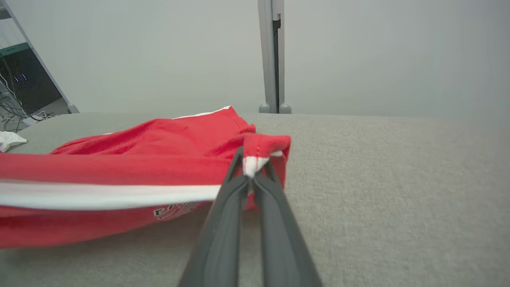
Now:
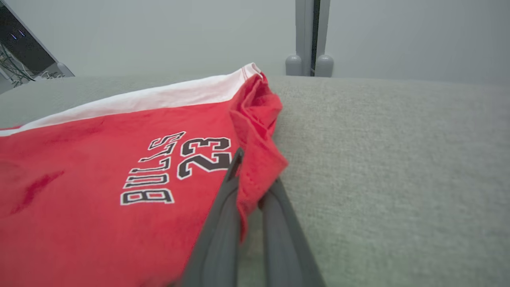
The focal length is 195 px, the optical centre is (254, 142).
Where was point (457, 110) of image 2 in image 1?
[331, 123]
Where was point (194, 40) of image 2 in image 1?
[193, 91]
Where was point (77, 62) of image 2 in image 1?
[87, 103]
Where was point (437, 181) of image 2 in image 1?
[310, 146]
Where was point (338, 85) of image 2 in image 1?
[280, 115]
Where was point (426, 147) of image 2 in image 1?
[310, 136]
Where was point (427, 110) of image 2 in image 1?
[317, 124]
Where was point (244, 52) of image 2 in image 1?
[229, 100]
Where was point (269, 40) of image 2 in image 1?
[247, 93]
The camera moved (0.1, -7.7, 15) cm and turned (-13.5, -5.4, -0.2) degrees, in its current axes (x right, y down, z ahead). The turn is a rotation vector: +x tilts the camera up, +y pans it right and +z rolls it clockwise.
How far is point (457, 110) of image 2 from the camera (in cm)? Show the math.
In image 1: (331, 123)
Lens distortion: too large to triangulate
Depth by eye ≈ 14.0 cm
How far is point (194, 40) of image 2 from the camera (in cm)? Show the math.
In image 1: (193, 91)
Lens distortion: small
Without the rotation = (193, 91) rotated by (13.5, 5.4, 0.2) degrees = (208, 40)
Shift in x = 208 - 194 = 14 px
Pixels from centre = 208 - 254 = -46 px
Depth = (focal length · move right - pixels from centre · move ahead) / shift = (195 · 0.1 - (-46) · 15) / 14 = (19.5 - (-690)) / 14 = 709.5 / 14 = 50.7 cm
